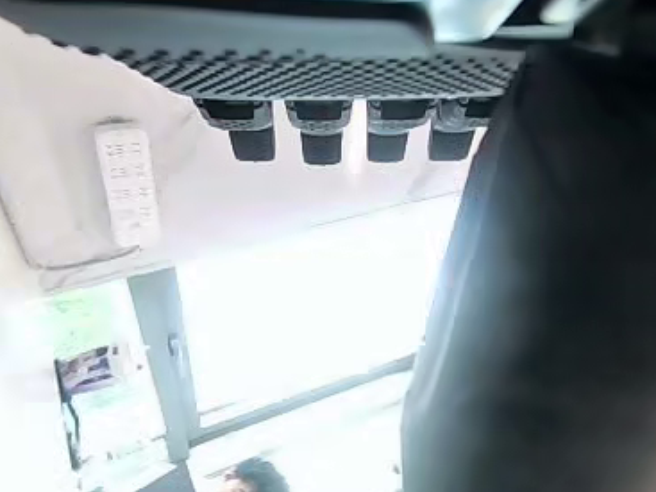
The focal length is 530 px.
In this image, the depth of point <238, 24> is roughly 0.057 m.
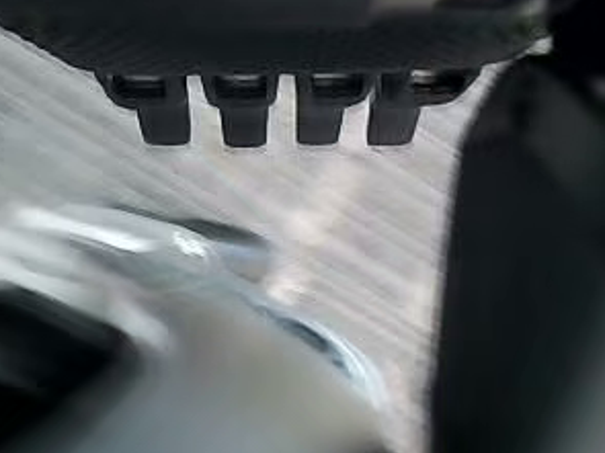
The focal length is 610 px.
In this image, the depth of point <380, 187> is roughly 0.626 m.
